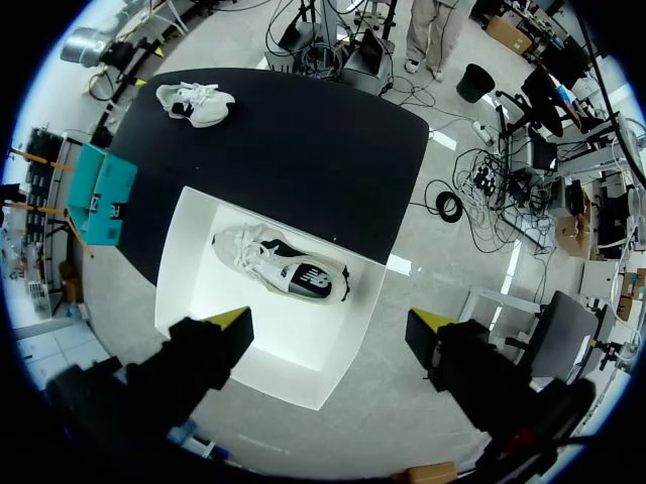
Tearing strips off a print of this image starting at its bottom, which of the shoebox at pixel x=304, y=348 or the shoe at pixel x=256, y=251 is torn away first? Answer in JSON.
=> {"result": "the shoebox"}
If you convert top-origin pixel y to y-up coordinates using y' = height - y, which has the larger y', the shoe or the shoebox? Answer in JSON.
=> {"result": "the shoe"}
